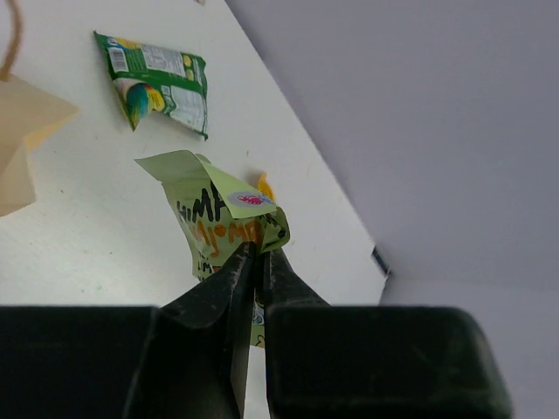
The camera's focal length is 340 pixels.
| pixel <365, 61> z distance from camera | 0.580 m |
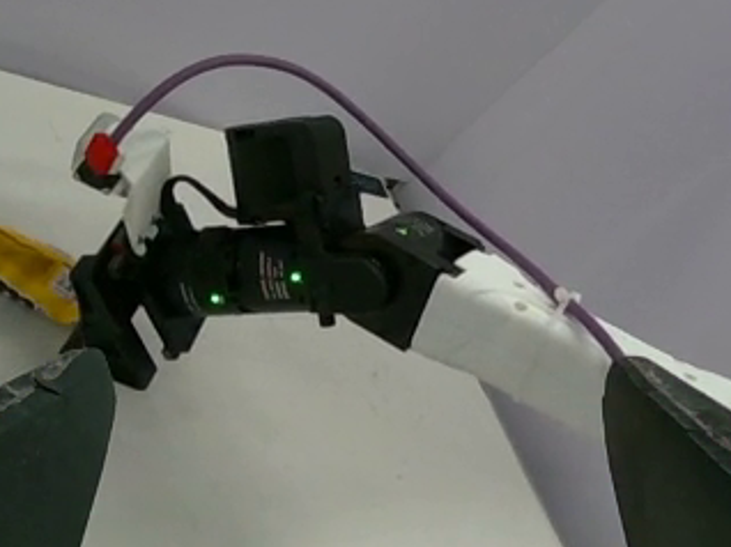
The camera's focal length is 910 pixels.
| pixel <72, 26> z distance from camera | 0.775 m |
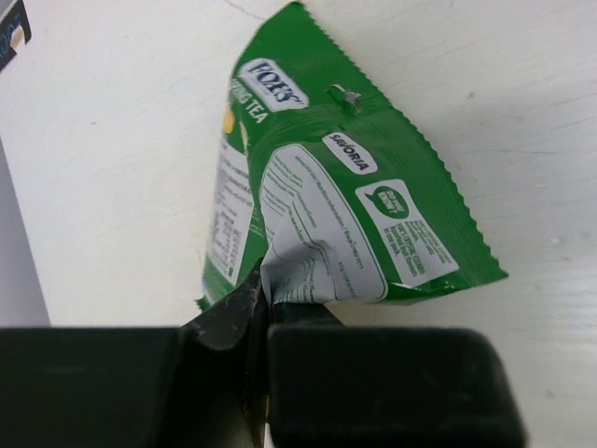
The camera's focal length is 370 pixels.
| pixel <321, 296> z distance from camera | 0.097 m |
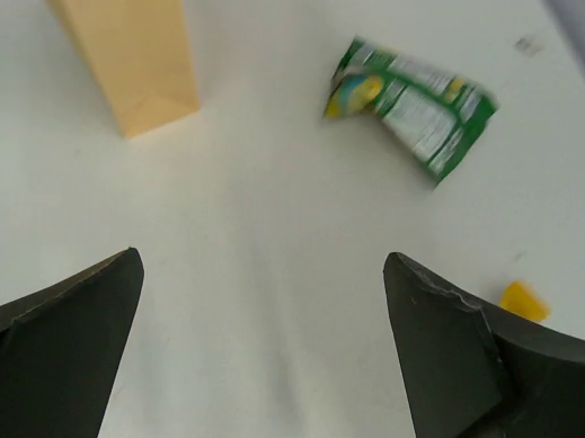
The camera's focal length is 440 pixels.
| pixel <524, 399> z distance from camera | 0.067 m |
